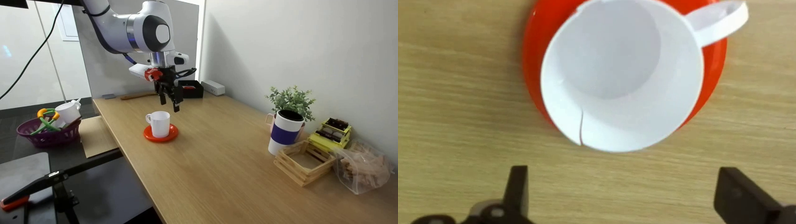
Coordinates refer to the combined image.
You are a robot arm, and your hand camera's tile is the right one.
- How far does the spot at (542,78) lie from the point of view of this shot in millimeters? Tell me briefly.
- Looks like 165 mm.
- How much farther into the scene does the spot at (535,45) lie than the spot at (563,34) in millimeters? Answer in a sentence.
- The gap is 76 mm.
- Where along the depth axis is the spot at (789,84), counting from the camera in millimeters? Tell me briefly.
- Depth: 264 mm.
